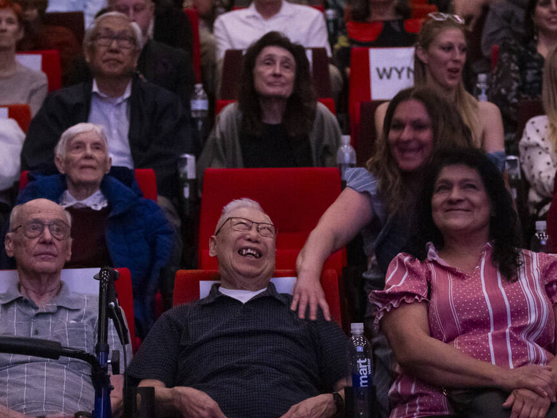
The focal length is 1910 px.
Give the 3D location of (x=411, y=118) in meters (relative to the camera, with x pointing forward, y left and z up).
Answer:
(6.26, -0.43, 0.30)

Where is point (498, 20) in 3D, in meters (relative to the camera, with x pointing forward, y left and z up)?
(10.93, -1.26, 1.08)

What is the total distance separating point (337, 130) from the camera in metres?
8.62

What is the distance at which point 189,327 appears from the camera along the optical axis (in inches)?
223

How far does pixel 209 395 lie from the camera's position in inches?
209

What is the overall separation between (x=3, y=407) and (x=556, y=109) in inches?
159

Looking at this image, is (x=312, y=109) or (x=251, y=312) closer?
(x=251, y=312)

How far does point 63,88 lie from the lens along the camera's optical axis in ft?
29.9

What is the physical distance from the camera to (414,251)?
5.72 metres

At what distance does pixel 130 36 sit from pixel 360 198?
308 cm

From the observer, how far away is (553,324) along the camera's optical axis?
5247 millimetres

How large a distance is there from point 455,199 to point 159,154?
3.24 meters

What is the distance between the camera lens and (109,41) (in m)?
8.95

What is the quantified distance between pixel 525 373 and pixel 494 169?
89cm

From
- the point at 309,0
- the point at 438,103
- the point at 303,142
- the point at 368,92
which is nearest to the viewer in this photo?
the point at 438,103

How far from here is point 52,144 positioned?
8603mm

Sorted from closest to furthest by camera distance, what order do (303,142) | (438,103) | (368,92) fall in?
(438,103) < (303,142) < (368,92)

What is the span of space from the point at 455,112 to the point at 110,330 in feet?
4.76

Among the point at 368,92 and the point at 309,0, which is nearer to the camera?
the point at 368,92

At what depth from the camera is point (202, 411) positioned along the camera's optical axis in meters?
5.11

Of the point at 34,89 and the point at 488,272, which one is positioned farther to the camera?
the point at 34,89

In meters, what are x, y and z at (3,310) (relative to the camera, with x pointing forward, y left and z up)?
(5.85, 0.85, -0.31)

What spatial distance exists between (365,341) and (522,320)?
0.48 metres
